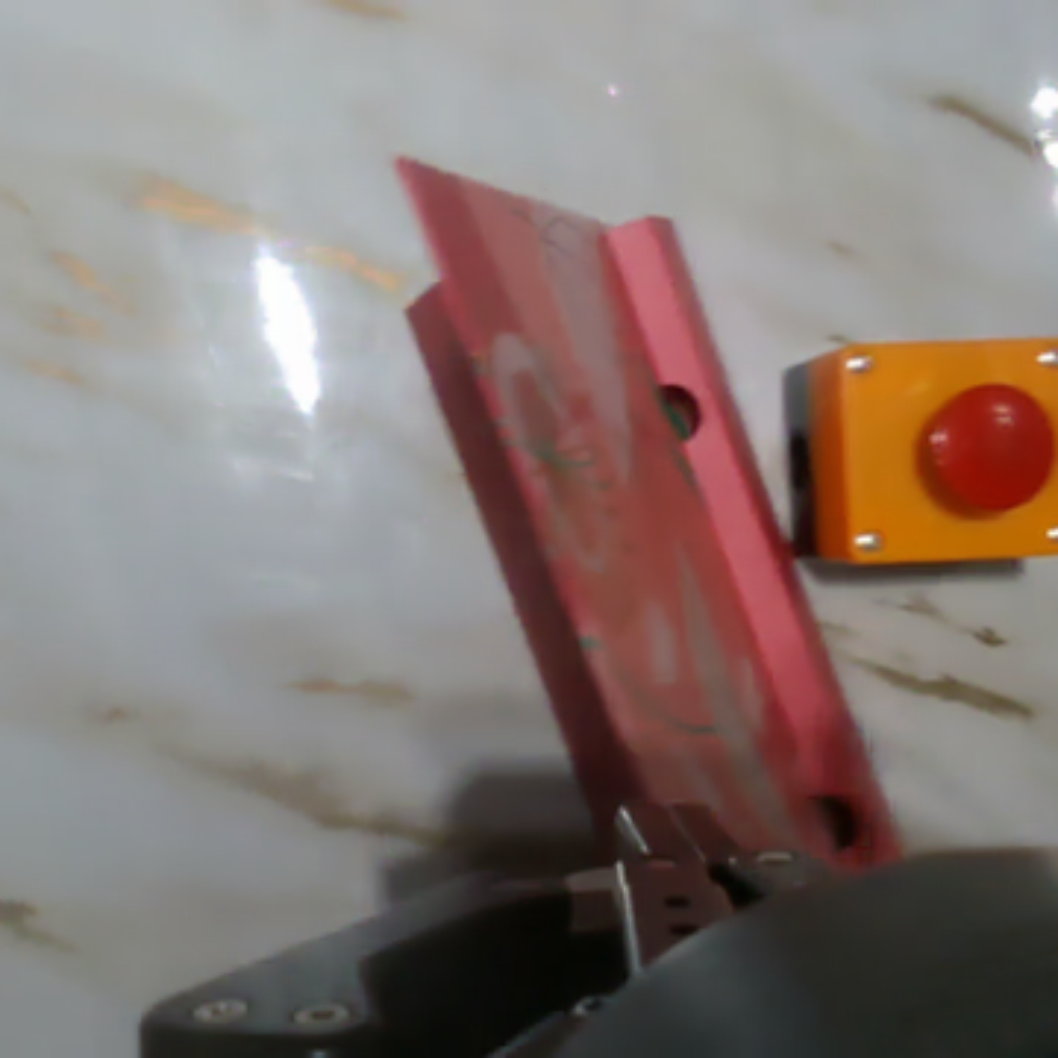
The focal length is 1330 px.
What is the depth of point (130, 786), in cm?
48.3
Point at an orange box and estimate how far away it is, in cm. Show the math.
Location: (941, 415)
Endpoints: (941, 341), (948, 559)
Size in the image = √((948 - 941)² + (559 - 341)²) = 218 px
Physical size ≈ 7.1 cm
Depth = focal length · physical size / size in the image = 1330 · 7.1 / 218 = 43.3 cm
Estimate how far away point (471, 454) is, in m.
0.491
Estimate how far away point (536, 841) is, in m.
0.493
